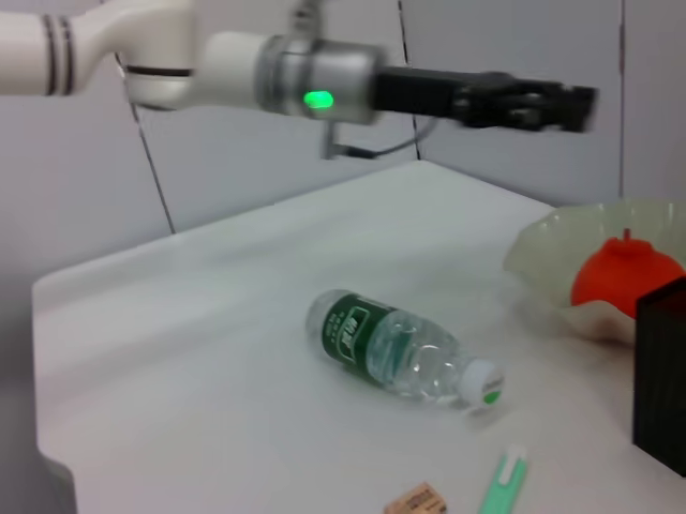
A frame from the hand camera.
Find the depth of the bottle at [402, 354]. Answer in cm. Round it. Answer: 48 centimeters
Is the spot at [38, 134] nearer to the camera than the spot at [442, 154], or the other way round? Answer: the spot at [38, 134]
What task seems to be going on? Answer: A robot arm seems to be handling or sorting objects on a table.
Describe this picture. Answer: A robot arm with a green light reaches over a white table holding a plastic bottle lying on its side, a pale bowl with a red-orange object in it, a black box and a few small items.
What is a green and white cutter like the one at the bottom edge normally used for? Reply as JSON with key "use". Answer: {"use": "cutting things such as paper or tape"}
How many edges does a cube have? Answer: 12 edges
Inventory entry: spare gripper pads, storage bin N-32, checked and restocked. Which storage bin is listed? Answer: Bin N-32
From where this photo was taken, how far away is the spot at [508, 289]? Answer in cm. Round it. Answer: 63 centimeters
